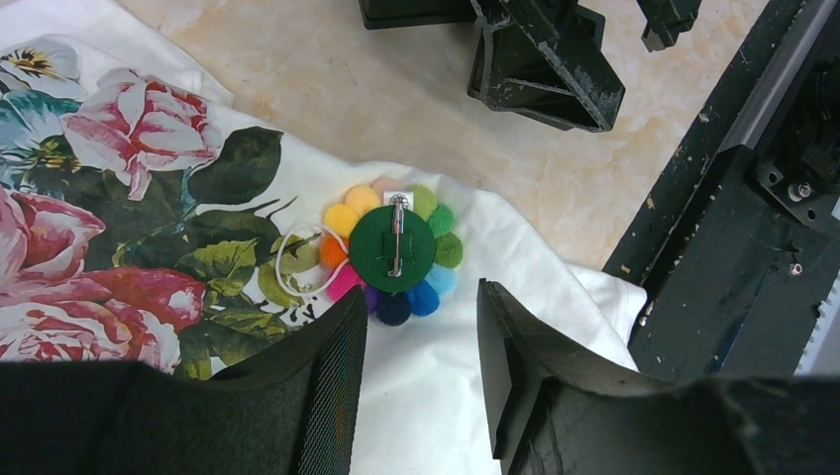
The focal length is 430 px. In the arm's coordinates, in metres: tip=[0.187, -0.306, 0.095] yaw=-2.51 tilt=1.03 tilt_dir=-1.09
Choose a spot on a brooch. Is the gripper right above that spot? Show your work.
Brooch: pixel (394, 251)
Where the gripper would land: (395, 295)
Error right in the picture: about -0.002 m
Error up in the picture: about 0.021 m
Picture right, in the arm's axes = (cos(yaw), sin(yaw)) = (cos(-2.51), sin(-2.51)) = (-0.807, -0.590)
Picture up, in the arm's axes = (-sin(yaw), cos(yaw)) = (0.590, -0.807)
Move = error right * picture right + error up * picture up = -0.002 * (-0.807, -0.590) + 0.021 * (0.590, -0.807) = (0.014, -0.016) m
New position = tip + move = (0.187, -0.306) + (0.014, -0.016) = (0.201, -0.322) m
Distance to move = sqrt(0.014^2 + (-0.016)^2) = 0.021 m
Lined up (within 0.02 m)? 0.021 >= 0.02, so no
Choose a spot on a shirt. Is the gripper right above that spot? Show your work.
Shirt: pixel (129, 197)
Where the gripper would land: (395, 295)
Error right in the picture: about -0.109 m
Error up in the picture: about 0.036 m
Picture right, in the arm's axes = (cos(yaw), sin(yaw)) = (cos(-2.51), sin(-2.51)) = (-0.807, -0.590)
Picture up, in the arm's axes = (-sin(yaw), cos(yaw)) = (0.590, -0.807)
Move = error right * picture right + error up * picture up = -0.109 * (-0.807, -0.590) + 0.036 * (0.590, -0.807) = (0.109, 0.035) m
New position = tip + move = (0.187, -0.306) + (0.109, 0.035) = (0.296, -0.271) m
Distance to move = sqrt(0.109^2 + 0.035^2) = 0.114 m
Lined up (within 0.02 m)? 0.114 >= 0.02, so no
